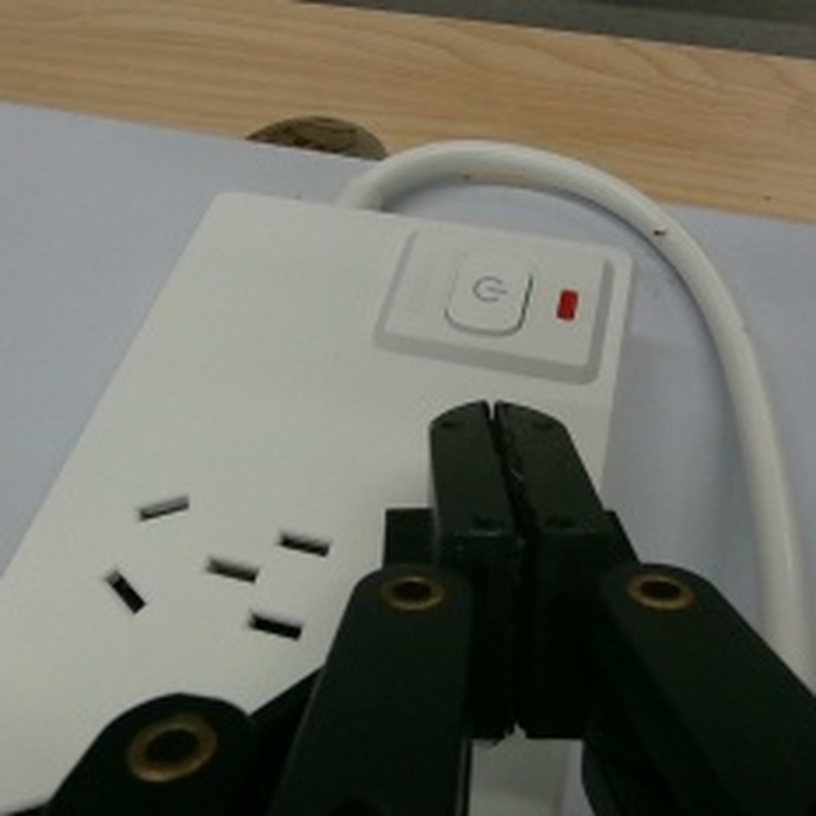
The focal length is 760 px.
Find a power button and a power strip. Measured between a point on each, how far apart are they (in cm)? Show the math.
Power button: pixel (492, 285), depth ≈ 13.6 cm
Power strip: pixel (341, 320), depth ≈ 13.6 cm
Offset across the image ≈ 2.7 cm
Depth offset = 13.6 - 13.6 = 0.0 cm
Distance = √(offset across the image² + depth offset²) = √(2.7² + 0.0²) = 2.7 cm
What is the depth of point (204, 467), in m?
0.12
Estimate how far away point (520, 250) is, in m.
0.14
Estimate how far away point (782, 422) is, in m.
0.15
